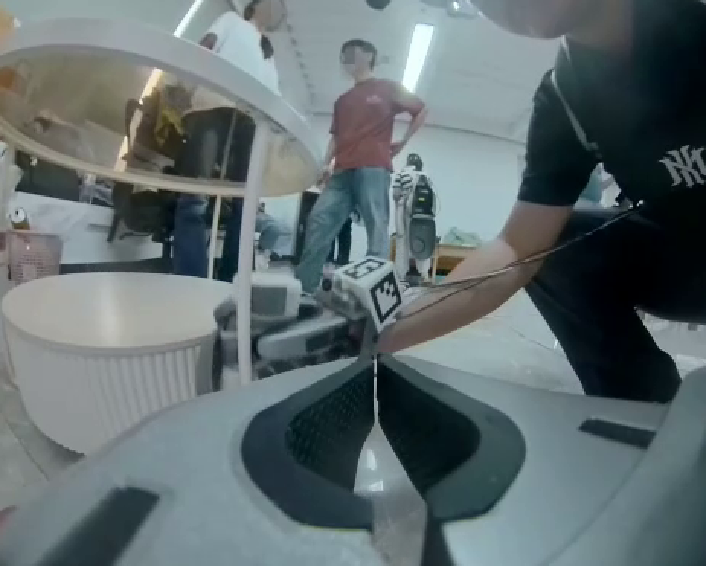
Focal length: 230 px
Input: Farther one, the spot at pixel x=520, y=164 or the spot at pixel x=229, y=92?
Output: The spot at pixel x=520, y=164.
Input: Farther one, the spot at pixel x=325, y=138 or the spot at pixel x=444, y=394?
Output: The spot at pixel x=325, y=138.
Input: Farther one, the spot at pixel x=220, y=92 or the spot at pixel x=470, y=165?
Output: The spot at pixel x=470, y=165.
